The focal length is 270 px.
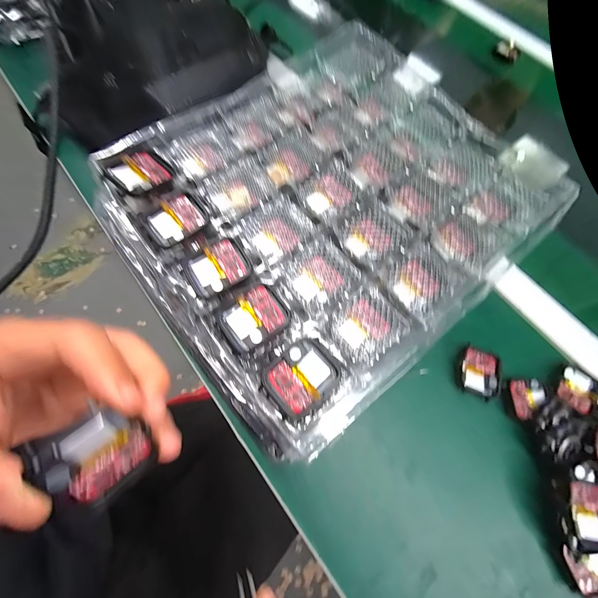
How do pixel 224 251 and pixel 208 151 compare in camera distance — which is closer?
pixel 224 251

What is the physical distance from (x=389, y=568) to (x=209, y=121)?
1.289ft

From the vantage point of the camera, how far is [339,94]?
255mm

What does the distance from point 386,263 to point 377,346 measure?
0.210 ft

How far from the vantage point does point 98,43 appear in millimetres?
262

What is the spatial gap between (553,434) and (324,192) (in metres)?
0.28

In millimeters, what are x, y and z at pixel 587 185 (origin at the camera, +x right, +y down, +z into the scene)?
(584, -230, 540)

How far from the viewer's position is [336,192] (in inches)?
8.84

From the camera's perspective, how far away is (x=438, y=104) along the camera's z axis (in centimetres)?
24.6

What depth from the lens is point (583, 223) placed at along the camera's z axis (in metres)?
0.57

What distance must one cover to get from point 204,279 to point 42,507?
132 millimetres

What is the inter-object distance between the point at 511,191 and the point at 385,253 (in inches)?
5.14

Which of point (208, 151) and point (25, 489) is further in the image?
point (208, 151)

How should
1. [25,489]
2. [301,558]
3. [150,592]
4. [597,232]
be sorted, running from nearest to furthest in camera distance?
[25,489] < [150,592] < [597,232] < [301,558]

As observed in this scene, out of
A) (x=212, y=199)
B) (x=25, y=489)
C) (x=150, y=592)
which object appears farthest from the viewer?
(x=150, y=592)

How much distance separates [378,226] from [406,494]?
0.22 meters

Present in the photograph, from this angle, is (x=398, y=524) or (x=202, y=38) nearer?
(x=398, y=524)

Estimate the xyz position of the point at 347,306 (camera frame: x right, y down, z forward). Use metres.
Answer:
(0.034, 0.005, 0.189)

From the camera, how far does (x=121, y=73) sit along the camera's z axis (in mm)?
288

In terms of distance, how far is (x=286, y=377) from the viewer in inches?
6.61

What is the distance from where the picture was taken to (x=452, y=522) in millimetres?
214

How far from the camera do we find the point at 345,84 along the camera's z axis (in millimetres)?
257

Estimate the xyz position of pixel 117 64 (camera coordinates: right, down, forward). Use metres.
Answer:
(-0.191, -0.247, 0.280)
